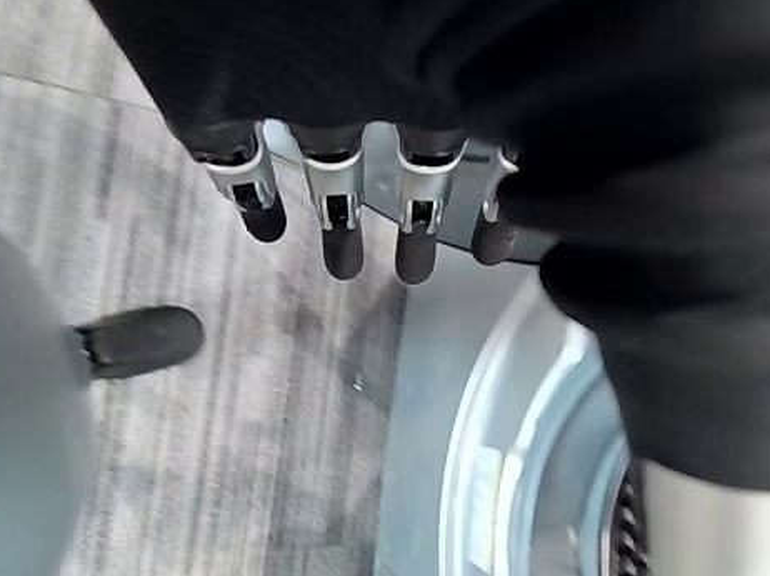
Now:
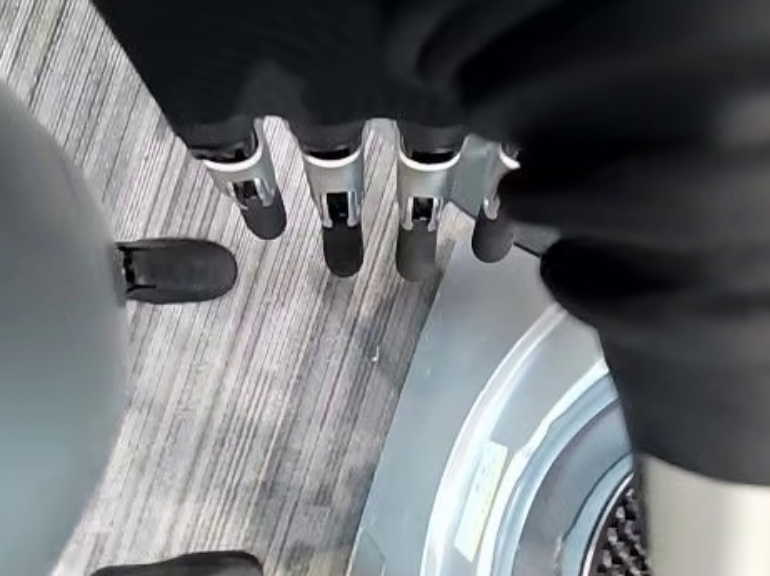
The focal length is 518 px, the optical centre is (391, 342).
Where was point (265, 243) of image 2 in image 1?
[226, 295]
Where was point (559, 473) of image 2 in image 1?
[555, 466]
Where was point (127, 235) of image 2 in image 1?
[84, 316]
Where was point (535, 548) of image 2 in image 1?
[549, 546]
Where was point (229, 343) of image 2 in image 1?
[207, 402]
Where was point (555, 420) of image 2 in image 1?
[540, 414]
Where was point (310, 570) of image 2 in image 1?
out of view
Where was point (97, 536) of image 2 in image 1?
out of view
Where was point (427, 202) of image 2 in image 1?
on the gripper
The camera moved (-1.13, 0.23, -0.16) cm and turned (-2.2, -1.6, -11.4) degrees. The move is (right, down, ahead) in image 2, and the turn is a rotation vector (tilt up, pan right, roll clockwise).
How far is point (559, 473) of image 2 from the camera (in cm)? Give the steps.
Same point in image 1: (555, 466)
Lens distortion: small
Without the rotation = (555, 466) rotated by (2.2, 1.6, 11.4) degrees = (543, 477)
Shift in x = 543 - 559 = -16 px
Pixels from centre = 543 - 391 = 152 px
Depth = (focal length * move right - pixels from centre * move ahead) / shift = (518 * (-1.13) - 152 * (-0.16)) / (-16) = (-585.34 - (-24.32)) / (-16) = -561.02 / (-16) = 35.1 cm
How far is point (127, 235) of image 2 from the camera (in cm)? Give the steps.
Same point in image 1: (84, 316)
Lens distortion: small
Without the rotation = (84, 316) rotated by (2.2, 1.6, 11.4) degrees = (115, 239)
Shift in x = 115 - 127 = -12 px
Pixels from centre = 115 - 391 = -276 px
Depth = (focal length * move right - pixels from centre * move ahead) / shift = (518 * (-1.13) - (-276) * (-0.16)) / (-12) = (-585.34 - 44.16) / (-12) = -629.5 / (-12) = 52.5 cm
